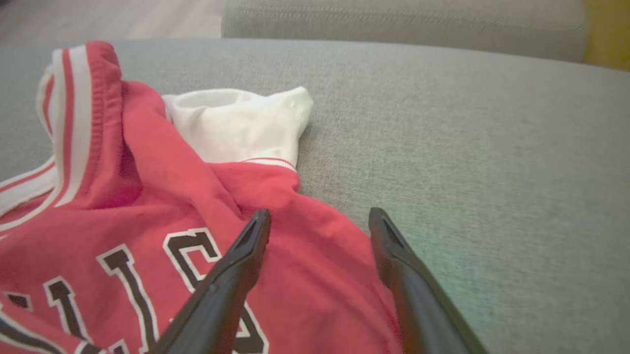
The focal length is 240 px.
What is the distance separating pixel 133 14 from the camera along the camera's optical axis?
1.01m

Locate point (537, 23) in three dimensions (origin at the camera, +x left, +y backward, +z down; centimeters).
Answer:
(-29.2, -30.0, -22.8)

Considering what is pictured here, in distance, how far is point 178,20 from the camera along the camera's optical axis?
956 millimetres

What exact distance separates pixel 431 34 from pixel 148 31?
3.683 feet

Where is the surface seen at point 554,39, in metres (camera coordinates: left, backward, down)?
(-0.323, -0.307, -0.213)

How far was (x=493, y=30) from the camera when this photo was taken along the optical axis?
12.19 inches

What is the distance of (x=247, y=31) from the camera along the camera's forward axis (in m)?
0.37

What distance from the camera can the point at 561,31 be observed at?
0.30 m

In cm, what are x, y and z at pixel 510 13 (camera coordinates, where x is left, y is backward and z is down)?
(-25.3, -29.8, -23.9)

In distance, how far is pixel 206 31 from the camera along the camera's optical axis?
902 mm

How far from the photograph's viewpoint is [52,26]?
41.40 inches

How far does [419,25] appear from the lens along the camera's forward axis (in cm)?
32.4

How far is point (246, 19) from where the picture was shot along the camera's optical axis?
0.36m

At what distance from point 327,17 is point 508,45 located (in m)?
0.25
